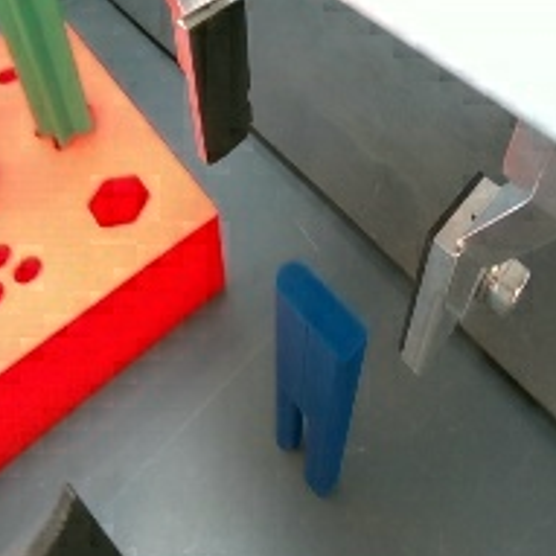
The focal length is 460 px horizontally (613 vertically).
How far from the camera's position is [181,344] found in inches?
11.05

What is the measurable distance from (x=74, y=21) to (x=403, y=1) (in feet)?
1.574

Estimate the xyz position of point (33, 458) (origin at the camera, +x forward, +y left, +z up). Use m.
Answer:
(0.245, 0.133, -0.074)

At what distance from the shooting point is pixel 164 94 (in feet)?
1.345

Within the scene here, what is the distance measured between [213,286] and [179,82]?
7.47 inches

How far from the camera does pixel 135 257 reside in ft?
0.815

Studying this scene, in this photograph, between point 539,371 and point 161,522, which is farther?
point 539,371

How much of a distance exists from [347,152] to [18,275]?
0.702 feet

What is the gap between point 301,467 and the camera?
0.793 feet

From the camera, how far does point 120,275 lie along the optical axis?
0.242 metres

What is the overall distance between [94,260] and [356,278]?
16.3 centimetres

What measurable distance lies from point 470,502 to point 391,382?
0.212 ft

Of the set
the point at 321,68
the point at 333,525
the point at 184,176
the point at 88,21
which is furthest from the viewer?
the point at 88,21

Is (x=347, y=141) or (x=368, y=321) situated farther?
(x=347, y=141)

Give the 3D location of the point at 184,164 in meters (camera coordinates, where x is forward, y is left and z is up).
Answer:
(0.364, 0.073, 0.067)

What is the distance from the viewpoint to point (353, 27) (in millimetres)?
324

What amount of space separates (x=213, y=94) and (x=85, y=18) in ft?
1.316

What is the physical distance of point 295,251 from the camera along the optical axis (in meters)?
0.318

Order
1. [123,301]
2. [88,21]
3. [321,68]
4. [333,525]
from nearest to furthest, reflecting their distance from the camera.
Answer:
[333,525]
[123,301]
[321,68]
[88,21]

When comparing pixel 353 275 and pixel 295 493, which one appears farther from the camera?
pixel 353 275

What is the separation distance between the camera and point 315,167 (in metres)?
0.339

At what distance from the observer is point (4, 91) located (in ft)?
1.067

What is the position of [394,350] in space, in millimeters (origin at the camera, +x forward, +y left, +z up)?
(277, -72, -34)
